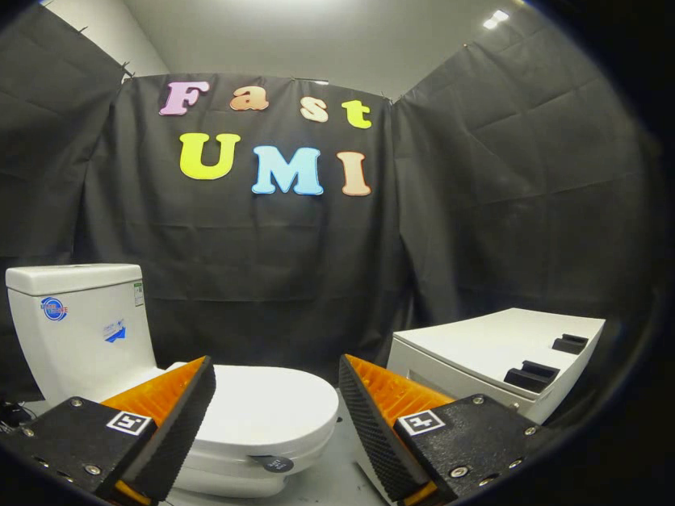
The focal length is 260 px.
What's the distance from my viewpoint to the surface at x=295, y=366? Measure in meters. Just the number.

1.200

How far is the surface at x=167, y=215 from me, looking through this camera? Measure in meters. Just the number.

1.003

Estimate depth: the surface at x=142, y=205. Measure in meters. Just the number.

0.957

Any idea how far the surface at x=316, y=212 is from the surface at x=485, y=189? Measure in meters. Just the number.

0.816

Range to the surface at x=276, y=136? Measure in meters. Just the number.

1.255

